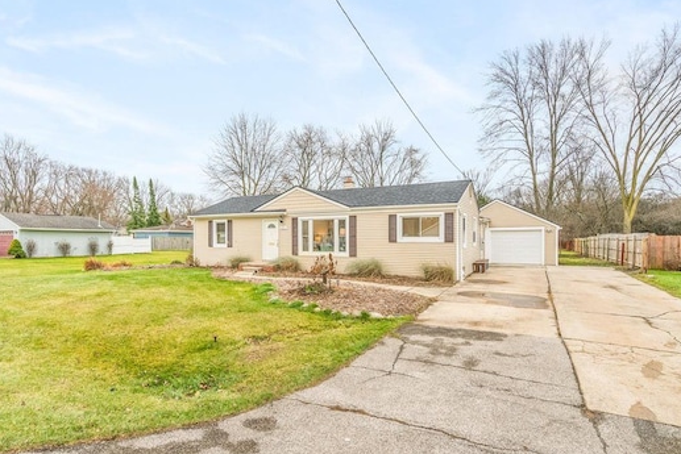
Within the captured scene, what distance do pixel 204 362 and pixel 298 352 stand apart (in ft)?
4.28

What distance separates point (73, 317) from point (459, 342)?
7348mm

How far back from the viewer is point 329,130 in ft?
113

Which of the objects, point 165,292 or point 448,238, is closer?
point 165,292

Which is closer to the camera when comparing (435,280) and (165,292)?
(165,292)

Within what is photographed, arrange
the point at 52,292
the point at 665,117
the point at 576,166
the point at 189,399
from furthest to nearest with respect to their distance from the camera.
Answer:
1. the point at 576,166
2. the point at 665,117
3. the point at 52,292
4. the point at 189,399

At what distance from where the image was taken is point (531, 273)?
15932mm

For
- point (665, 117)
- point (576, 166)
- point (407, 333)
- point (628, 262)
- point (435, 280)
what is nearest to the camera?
point (407, 333)

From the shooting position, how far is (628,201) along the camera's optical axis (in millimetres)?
24111

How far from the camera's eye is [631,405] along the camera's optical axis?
3.67 m

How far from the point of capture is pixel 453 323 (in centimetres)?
692

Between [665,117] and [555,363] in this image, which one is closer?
[555,363]

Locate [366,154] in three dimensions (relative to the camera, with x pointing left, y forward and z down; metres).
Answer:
(-2.31, 34.42, -6.63)

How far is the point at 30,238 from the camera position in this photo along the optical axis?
991 inches

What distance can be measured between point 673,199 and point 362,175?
2278cm

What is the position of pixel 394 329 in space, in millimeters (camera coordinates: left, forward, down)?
(-923, 6360, 1804)

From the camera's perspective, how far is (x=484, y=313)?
7.72 meters

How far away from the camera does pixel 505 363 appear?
4.82 meters

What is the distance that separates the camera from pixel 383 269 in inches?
530

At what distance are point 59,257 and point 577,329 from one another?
3244 centimetres

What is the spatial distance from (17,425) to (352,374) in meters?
3.37

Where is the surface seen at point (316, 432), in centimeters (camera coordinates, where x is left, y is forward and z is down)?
(21, 303, 176)

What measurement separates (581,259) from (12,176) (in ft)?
179
